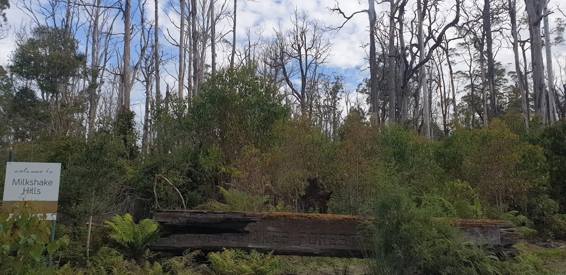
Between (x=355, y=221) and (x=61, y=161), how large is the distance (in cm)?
715

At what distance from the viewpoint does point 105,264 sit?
5.75 metres

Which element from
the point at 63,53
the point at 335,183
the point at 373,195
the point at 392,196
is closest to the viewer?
the point at 392,196

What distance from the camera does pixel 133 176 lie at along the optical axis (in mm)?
9945

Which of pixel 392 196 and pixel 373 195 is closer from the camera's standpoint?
pixel 392 196

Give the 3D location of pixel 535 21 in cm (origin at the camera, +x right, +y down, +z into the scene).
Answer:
(1002, -459, 1511)

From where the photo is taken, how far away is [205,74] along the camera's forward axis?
27172 mm

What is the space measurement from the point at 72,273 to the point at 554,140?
12784mm

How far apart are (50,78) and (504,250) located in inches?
829

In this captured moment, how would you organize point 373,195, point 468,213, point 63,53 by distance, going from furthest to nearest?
point 63,53 → point 373,195 → point 468,213

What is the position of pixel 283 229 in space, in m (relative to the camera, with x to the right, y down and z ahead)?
(0.01, 1.42, 5.88)

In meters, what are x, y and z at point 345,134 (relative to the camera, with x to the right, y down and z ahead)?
(1.75, -0.09, 10.71)

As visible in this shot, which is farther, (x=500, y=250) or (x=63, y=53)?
(x=63, y=53)

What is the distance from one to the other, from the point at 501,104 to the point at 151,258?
129ft

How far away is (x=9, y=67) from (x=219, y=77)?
14.7 m

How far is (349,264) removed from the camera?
250 inches

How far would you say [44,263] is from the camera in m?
5.41

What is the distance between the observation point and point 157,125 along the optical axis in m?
11.2

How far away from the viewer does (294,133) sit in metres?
10.1

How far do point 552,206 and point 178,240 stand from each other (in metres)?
9.58

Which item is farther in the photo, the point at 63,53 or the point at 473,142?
the point at 63,53

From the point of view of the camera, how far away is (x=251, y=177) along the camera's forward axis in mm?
9367

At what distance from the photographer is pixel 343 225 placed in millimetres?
5785
